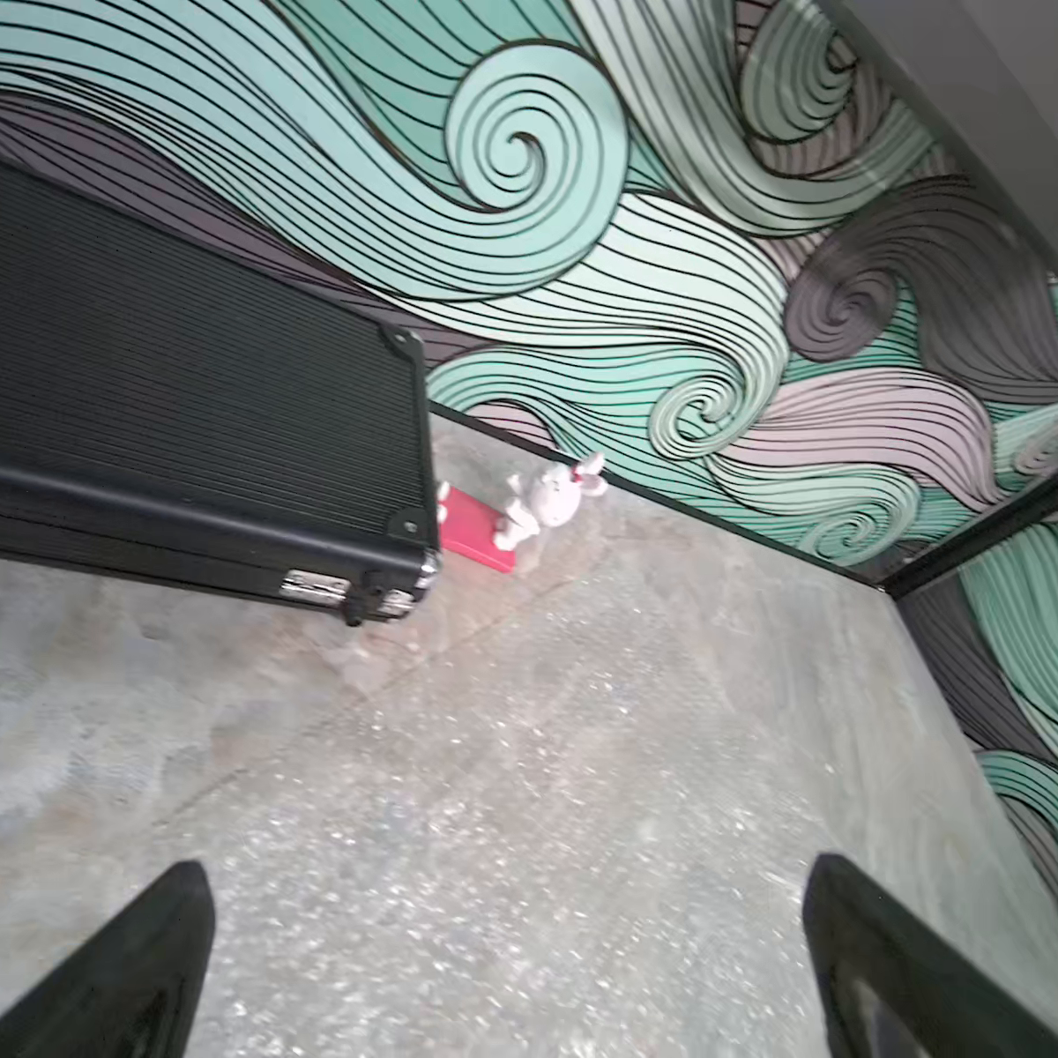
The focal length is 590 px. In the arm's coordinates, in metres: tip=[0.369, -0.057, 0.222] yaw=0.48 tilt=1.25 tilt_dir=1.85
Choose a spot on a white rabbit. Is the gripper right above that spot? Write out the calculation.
White rabbit: at (545, 501)
Going straight down, the gripper lands at: (228, 1009)
Gap right in the image ≈ 0.115 m
Gap up in the image ≈ 0.258 m
Image right, in the arm's axes = (cos(yaw), sin(yaw)) = (cos(0.48), sin(0.48)) = (0.887, 0.462)
Image up, in the arm's axes = (-sin(yaw), cos(yaw)) = (-0.462, 0.887)
Move = gap right · image right + gap up · image up = 0.115 · (0.887, 0.462) + 0.258 · (-0.462, 0.887) = (-0.017, 0.282) m
Target = tip + move = (0.369, -0.057) + (-0.017, 0.282) = (0.352, 0.225) m
Length of the move = √((-0.017)² + 0.282²) = 0.283 m
Lined up (within 0.02 m)? 0.283 ≥ 0.02, so no
